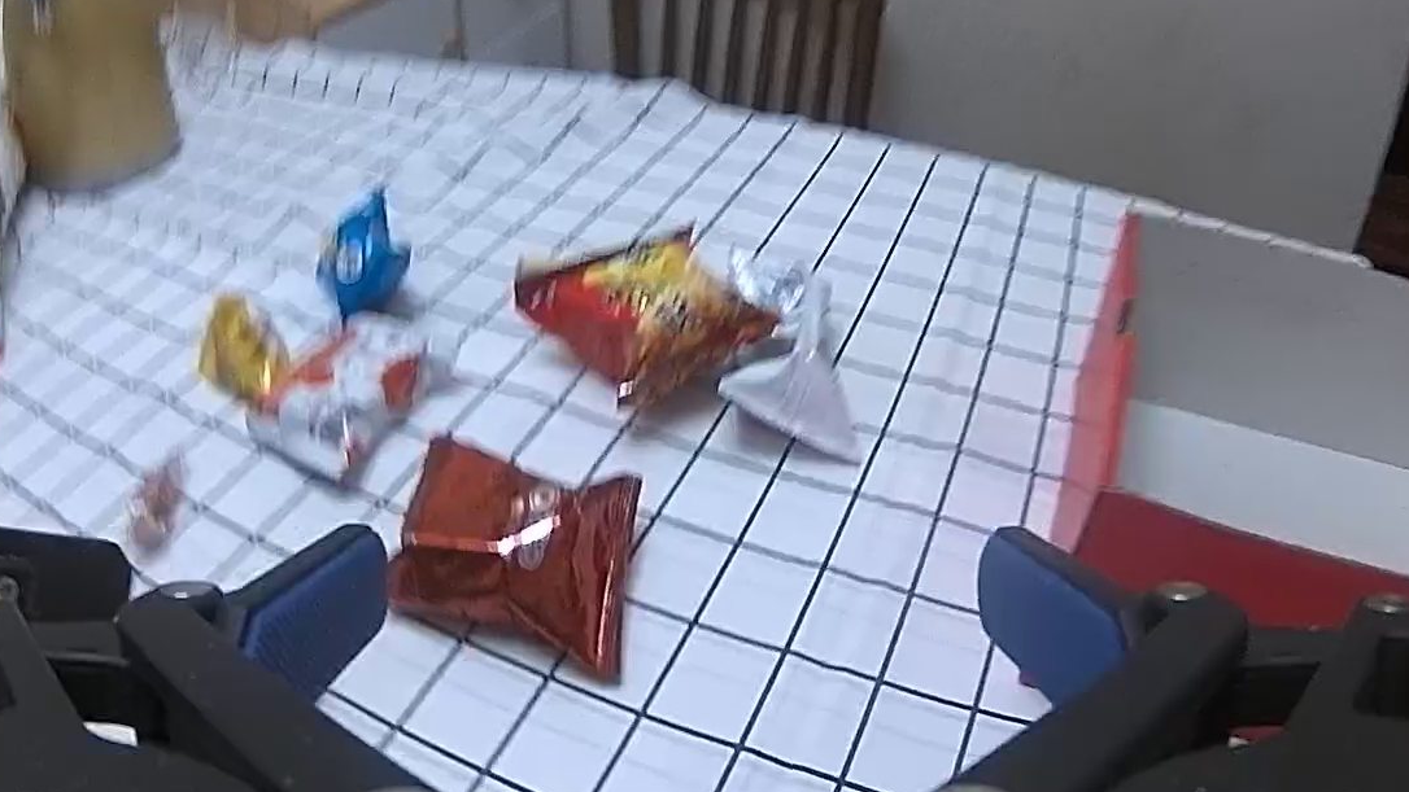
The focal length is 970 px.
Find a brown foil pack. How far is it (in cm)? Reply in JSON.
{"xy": [497, 547], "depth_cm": 35.3}
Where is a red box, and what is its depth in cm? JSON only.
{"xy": [1296, 430], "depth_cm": 45.3}
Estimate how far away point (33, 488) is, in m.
0.413
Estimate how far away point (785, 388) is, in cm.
45.1
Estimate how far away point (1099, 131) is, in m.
1.325
